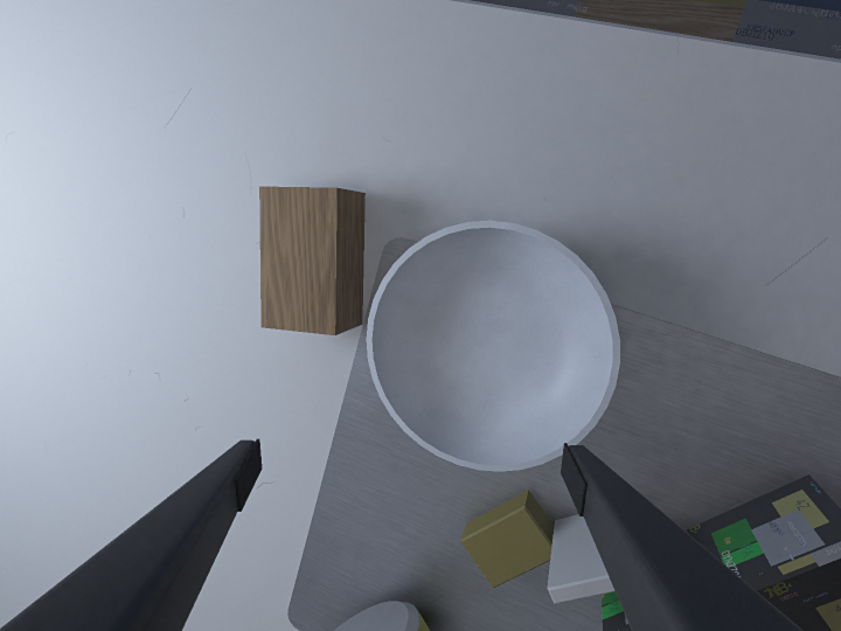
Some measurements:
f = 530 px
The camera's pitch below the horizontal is 70 deg.
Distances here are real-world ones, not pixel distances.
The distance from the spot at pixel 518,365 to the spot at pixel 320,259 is 11.0 centimeters.
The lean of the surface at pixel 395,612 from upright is 0 deg.
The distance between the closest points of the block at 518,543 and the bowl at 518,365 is 2.6 centimeters.
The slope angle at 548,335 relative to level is 0 deg.
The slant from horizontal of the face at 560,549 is 90 deg.
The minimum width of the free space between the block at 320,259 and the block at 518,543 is 12.1 centimeters.
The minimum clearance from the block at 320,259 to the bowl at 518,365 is 1.6 centimeters.
